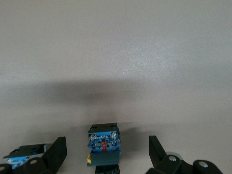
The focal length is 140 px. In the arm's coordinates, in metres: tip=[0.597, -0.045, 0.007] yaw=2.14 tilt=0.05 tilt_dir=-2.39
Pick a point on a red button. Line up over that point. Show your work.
Red button: at (104, 143)
Spot straight below the gripper: (107, 138)
Offset right in the image ~ -0.003 m
Offset up in the image ~ 0.002 m
Image right, in the arm's axes = (cos(yaw), sin(yaw)) = (cos(2.14), sin(2.14)) = (-0.539, 0.842)
Image up, in the arm's axes = (-sin(yaw), cos(yaw)) = (-0.842, -0.539)
Move = offset right * image right + offset up * image up = -0.003 * (-0.539, 0.842) + 0.002 * (-0.842, -0.539) = (0.000, -0.004) m
Goal = tip + move = (0.597, -0.045) + (0.000, -0.004) = (0.597, -0.049) m
Length of the move = sqrt(0.000**2 + (-0.004)**2) = 0.004 m
Already lined up (within 0.02 m)? 0.004 < 0.02, so yes
